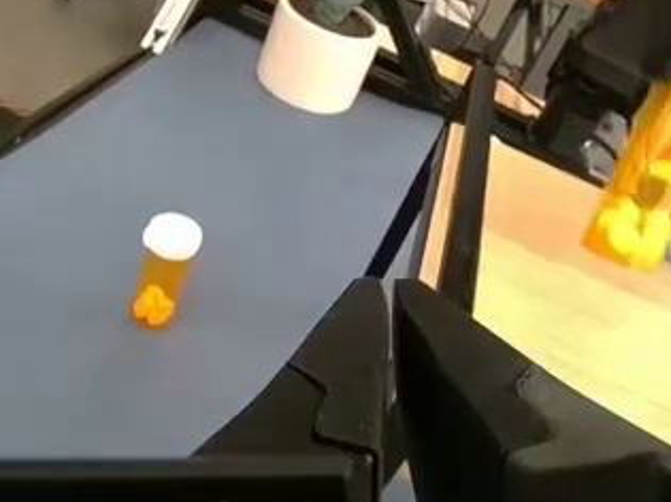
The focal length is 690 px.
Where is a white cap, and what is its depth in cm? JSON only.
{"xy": [173, 235], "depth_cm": 33.5}
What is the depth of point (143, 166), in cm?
46.3
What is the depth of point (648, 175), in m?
0.186
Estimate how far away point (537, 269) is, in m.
0.263
